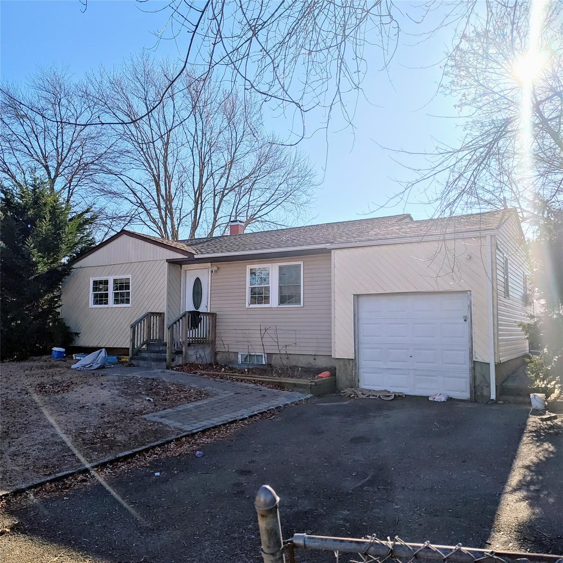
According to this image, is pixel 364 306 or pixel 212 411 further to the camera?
pixel 364 306

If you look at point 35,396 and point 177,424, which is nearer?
point 177,424

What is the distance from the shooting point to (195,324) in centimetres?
1291

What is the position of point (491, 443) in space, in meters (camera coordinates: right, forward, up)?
(2.93, 6.35, -2.26)

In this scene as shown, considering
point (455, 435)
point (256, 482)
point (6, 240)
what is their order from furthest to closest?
point (6, 240) > point (455, 435) > point (256, 482)

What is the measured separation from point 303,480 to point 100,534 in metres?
2.18

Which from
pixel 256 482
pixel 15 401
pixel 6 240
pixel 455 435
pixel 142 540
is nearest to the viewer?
pixel 142 540

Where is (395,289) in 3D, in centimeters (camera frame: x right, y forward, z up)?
(258, 1034, -17)

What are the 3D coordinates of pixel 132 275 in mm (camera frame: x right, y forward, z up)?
(-4870, 14875, 210)

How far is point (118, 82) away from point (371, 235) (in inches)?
552

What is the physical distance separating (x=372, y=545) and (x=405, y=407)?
7.92 m

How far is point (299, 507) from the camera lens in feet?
14.1

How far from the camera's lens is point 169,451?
6211 mm

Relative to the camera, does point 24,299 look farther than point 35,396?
Yes

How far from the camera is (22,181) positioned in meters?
16.4

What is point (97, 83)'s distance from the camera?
1705cm

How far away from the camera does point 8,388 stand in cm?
934

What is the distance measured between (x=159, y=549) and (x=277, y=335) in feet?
29.7

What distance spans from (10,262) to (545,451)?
1495cm

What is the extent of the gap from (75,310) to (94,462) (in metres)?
11.8

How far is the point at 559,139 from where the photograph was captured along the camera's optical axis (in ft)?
15.0

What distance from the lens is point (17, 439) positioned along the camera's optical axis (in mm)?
6160

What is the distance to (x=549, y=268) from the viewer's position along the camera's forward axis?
7547mm
